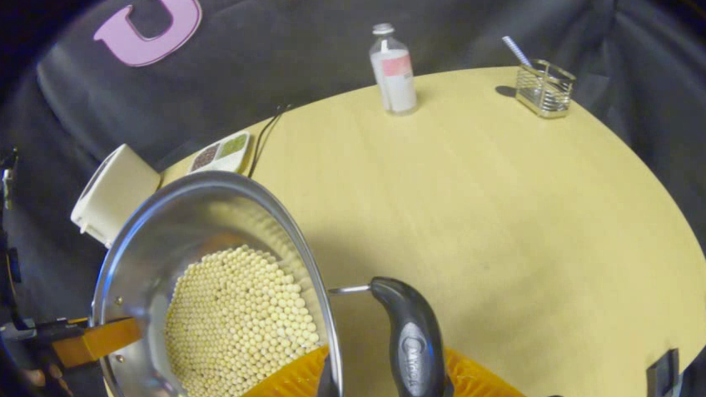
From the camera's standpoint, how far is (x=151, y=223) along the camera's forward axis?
193 millimetres

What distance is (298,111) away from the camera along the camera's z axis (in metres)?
0.450

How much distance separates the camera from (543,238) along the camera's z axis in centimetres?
18.1

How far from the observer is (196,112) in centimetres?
54.9

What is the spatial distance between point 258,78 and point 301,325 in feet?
1.876

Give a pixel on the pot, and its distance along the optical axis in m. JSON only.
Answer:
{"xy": [177, 221], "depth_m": 0.204}

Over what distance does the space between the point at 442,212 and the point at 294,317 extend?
158 mm

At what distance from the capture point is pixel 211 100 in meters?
0.536

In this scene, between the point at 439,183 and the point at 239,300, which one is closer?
the point at 239,300

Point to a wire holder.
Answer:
[544, 88]

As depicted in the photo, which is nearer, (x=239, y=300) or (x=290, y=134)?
(x=239, y=300)

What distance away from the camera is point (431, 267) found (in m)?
0.195

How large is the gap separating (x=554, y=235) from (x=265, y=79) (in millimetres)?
612

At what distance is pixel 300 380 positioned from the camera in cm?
8.6

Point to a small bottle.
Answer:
(394,70)

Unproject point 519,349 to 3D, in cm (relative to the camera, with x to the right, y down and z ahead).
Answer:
(11.5, 11.5, 12.9)

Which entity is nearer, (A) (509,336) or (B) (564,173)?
(A) (509,336)

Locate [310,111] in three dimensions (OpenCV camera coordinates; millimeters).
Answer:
(-74, -173, 438)

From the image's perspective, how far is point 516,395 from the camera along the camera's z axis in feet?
0.191

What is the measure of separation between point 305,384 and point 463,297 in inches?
5.33
